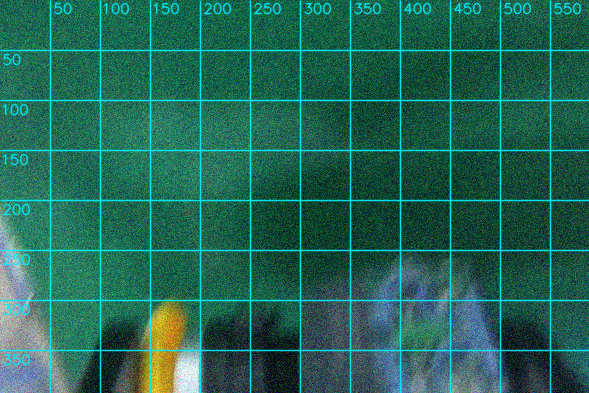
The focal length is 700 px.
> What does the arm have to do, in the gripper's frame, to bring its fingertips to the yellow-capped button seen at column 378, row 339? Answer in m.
0.011 right, 0.011 up, 0.018 back
